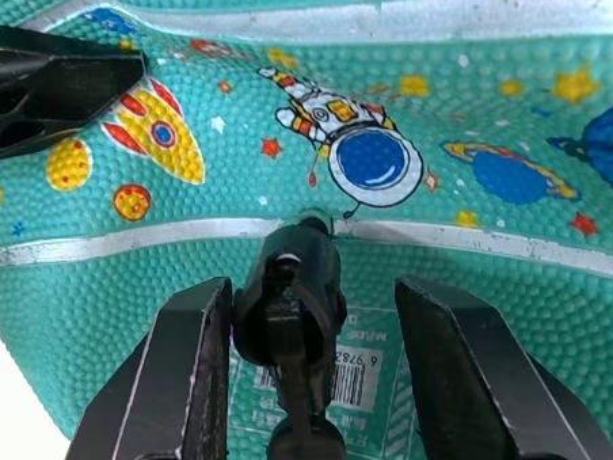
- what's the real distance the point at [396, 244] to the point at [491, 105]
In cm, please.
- Around 4.5 centimetres, point to point.
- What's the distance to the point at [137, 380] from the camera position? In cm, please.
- About 6.5 centimetres from the camera.
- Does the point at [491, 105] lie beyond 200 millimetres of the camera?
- nope
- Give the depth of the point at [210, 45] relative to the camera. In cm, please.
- The depth is 9.9 centimetres.
